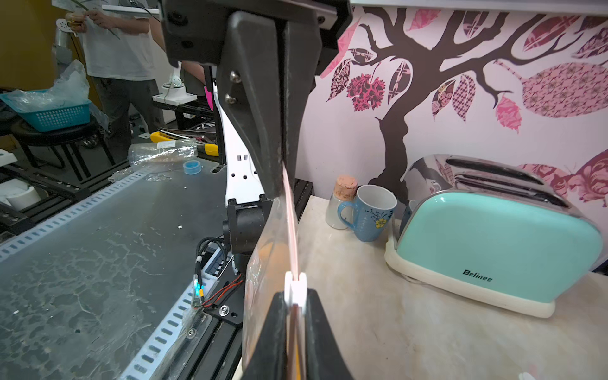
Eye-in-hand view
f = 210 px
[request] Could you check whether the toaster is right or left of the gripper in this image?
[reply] Right
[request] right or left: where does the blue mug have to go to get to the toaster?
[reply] Right
